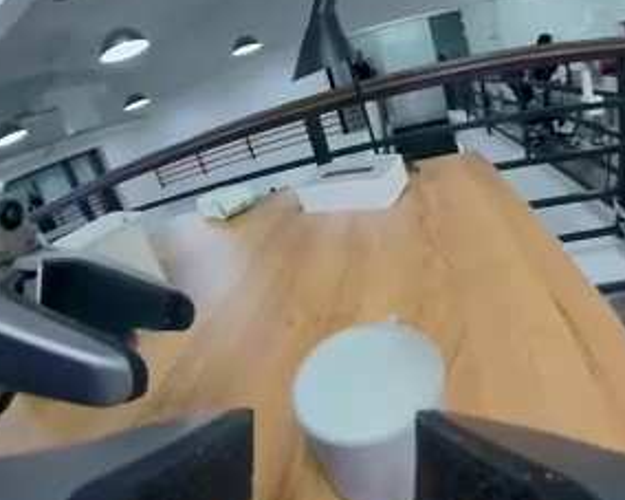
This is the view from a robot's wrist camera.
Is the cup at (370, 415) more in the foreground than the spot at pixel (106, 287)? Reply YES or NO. YES
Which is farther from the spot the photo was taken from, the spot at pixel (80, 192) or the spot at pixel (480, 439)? the spot at pixel (80, 192)
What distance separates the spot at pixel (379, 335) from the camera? approximately 19.2 cm
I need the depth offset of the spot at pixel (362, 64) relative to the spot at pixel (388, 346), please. approximately 583.0 cm
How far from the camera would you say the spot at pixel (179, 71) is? approximately 574.1 cm
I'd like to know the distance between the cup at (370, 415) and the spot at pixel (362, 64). approximately 702.3 cm
